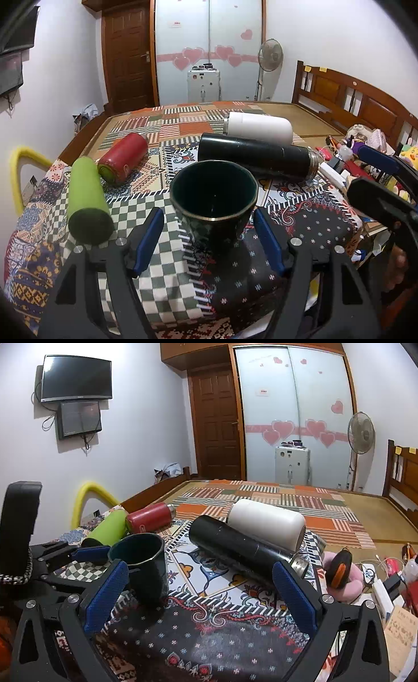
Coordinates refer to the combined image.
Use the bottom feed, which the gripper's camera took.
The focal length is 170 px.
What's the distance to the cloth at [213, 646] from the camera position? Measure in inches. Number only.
6.1

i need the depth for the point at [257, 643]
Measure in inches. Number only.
6.1

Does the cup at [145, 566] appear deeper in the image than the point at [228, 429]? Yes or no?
no

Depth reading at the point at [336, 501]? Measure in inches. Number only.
36.9

